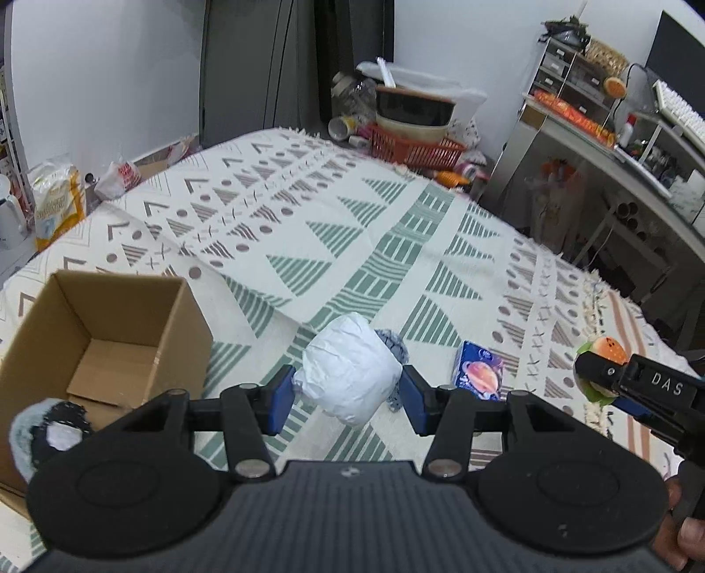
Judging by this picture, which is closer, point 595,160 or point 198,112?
point 595,160

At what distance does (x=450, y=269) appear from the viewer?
0.402 metres

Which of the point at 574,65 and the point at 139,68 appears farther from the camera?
the point at 139,68

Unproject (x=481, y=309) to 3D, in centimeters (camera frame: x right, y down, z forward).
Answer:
(15.7, 1.8, 36.7)

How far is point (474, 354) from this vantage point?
0.982ft

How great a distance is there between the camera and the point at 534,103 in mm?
456

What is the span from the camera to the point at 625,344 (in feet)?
1.200

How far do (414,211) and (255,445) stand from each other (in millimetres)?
471

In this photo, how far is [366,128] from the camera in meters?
0.730

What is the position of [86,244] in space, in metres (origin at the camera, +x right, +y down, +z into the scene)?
(-0.351, -0.065, 0.331)

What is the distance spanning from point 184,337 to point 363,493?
193 mm

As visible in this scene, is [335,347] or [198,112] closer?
[335,347]

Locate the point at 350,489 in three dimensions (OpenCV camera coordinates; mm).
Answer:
(0, 37, 54)

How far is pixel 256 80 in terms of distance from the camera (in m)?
1.101

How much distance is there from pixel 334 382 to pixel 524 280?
1.323 ft

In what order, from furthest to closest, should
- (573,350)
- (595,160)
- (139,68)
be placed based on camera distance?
(139,68), (595,160), (573,350)

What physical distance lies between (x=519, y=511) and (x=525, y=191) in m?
0.954

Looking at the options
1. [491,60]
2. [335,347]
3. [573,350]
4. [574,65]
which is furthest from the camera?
[491,60]

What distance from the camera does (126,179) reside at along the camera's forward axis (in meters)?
1.016

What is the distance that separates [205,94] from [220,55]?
23.2 centimetres

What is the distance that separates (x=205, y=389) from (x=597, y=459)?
27.6 centimetres

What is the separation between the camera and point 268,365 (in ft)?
0.929

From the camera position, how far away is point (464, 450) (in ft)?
0.215
